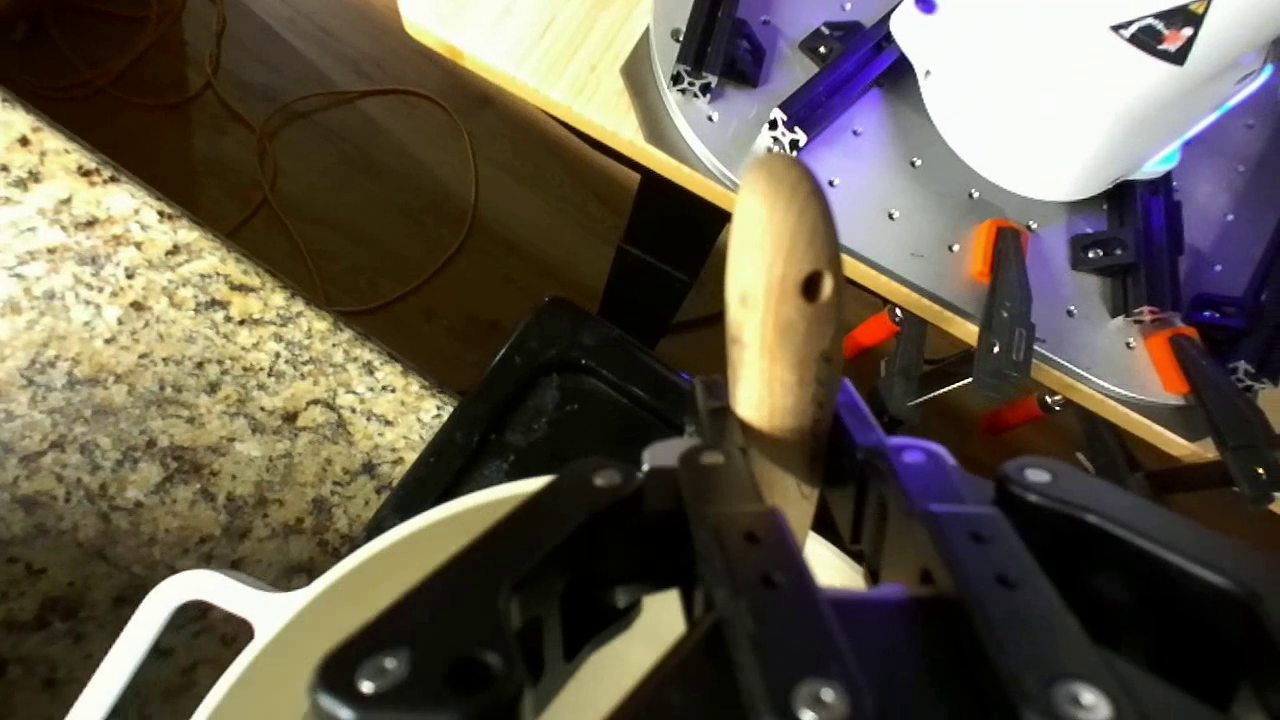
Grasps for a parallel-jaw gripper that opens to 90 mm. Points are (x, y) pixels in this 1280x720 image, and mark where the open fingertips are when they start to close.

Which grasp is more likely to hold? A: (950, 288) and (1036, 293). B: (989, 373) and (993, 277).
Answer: A

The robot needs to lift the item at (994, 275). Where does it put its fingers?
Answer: [[943, 290], [1041, 330]]

